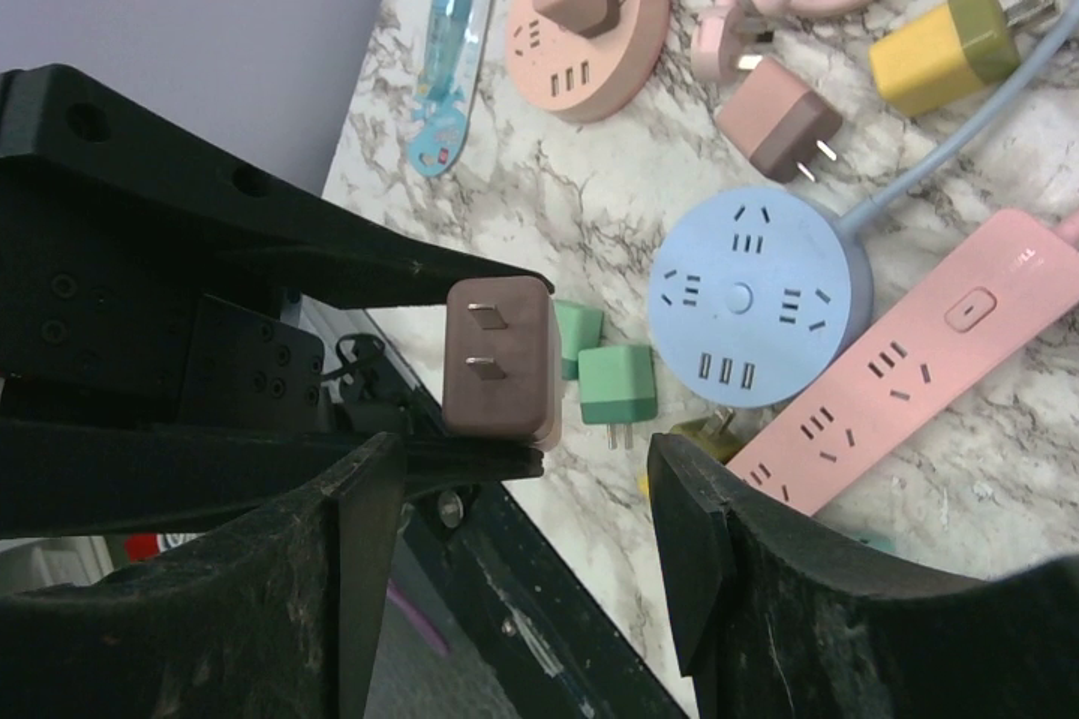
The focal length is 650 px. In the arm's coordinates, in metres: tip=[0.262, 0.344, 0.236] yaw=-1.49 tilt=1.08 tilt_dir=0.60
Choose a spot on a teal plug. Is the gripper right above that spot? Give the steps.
Teal plug: at (616, 367)
Where the gripper would land: (832, 402)
Gap right in the image ≈ -0.123 m
Gap up in the image ≈ 0.016 m
Image right, in the arm's axes = (cos(yaw), sin(yaw)) = (cos(-1.49), sin(-1.49)) = (0.081, -0.997)
Image up, in the arm's axes = (-sin(yaw), cos(yaw)) = (0.997, 0.081)
Move = gap right × image right + gap up × image up = -0.123 × (0.081, -0.997) + 0.016 × (0.997, 0.081) = (0.006, 0.124) m
Target = tip + move = (0.262, 0.344) + (0.006, 0.124) = (0.268, 0.468) m
Distance to move = √(0.006² + 0.124²) = 0.124 m
Lined up (within 0.02 m)? 0.124 ≥ 0.02, so no
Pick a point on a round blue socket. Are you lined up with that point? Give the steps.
Round blue socket: at (762, 292)
Where the gripper would land: (832, 402)
Gap right in the image ≈ -0.032 m
Gap up in the image ≈ 0.052 m
Image right, in the arm's axes = (cos(yaw), sin(yaw)) = (cos(-1.49), sin(-1.49)) = (0.081, -0.997)
Image up, in the arm's axes = (-sin(yaw), cos(yaw)) = (0.997, 0.081)
Move = gap right × image right + gap up × image up = -0.032 × (0.081, -0.997) + 0.052 × (0.997, 0.081) = (0.049, 0.036) m
Target = tip + move = (0.262, 0.344) + (0.049, 0.036) = (0.311, 0.380) m
Distance to move = √(0.049² + 0.036²) = 0.061 m
Lined up (within 0.02 m)? 0.061 ≥ 0.02, so no
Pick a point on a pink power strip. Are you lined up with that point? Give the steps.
Pink power strip: at (1013, 276)
Where the gripper would land: (832, 402)
Gap right in the image ≈ 0.069 m
Gap up in the image ≈ 0.051 m
Image right, in the arm's axes = (cos(yaw), sin(yaw)) = (cos(-1.49), sin(-1.49)) = (0.081, -0.997)
Image up, in the arm's axes = (-sin(yaw), cos(yaw)) = (0.997, 0.081)
Move = gap right × image right + gap up × image up = 0.069 × (0.081, -0.997) + 0.051 × (0.997, 0.081) = (0.056, -0.065) m
Target = tip + move = (0.262, 0.344) + (0.056, -0.065) = (0.318, 0.279) m
Distance to move = √(0.056² + (-0.065)²) = 0.086 m
Lined up (within 0.02 m)? 0.086 ≥ 0.02, so no
